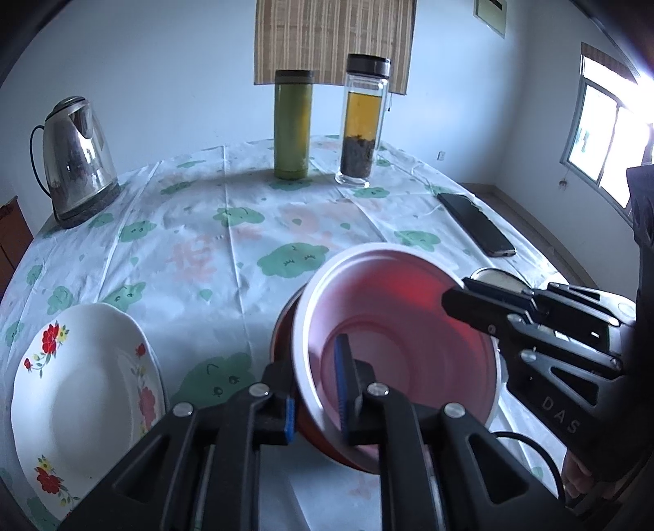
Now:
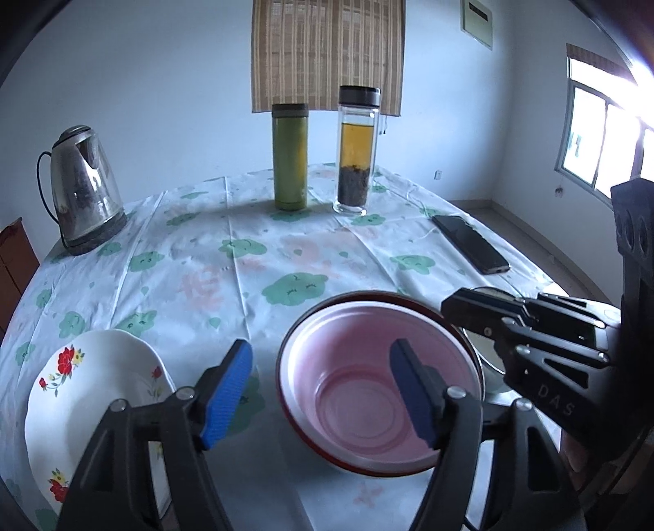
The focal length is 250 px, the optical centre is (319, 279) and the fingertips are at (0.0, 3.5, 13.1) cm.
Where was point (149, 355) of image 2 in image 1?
[134, 330]
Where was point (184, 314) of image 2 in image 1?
[174, 286]
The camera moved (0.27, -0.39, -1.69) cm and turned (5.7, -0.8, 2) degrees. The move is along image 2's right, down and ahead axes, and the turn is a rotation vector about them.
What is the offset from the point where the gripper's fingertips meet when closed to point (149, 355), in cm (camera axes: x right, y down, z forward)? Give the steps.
Same point in image 1: (134, 330)
Lens distortion: too large to triangulate
Depth by eye: about 14.6 cm
Right of the camera: about -12.4 cm
Down from the camera: about 5.6 cm
From the fingertips = (right, down, depth) - fingertips = (-12.4, 5.6, 14.6) - (0.0, 3.5, 13.1) = (-12.4, 2.1, 1.5) cm
Between the fingers? no
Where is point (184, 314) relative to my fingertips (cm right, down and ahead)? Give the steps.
Same point in image 1: (174, 286)
Lens distortion: too large to triangulate
Depth by eye: about 23.1 cm
Right of the camera: about -14.0 cm
Down from the camera: about 3.7 cm
From the fingertips = (right, down, depth) - fingertips = (-14.0, 3.7, 23.1) - (0.0, 3.5, 13.1) = (-14.0, 0.2, 10.0) cm
Between the fingers? no
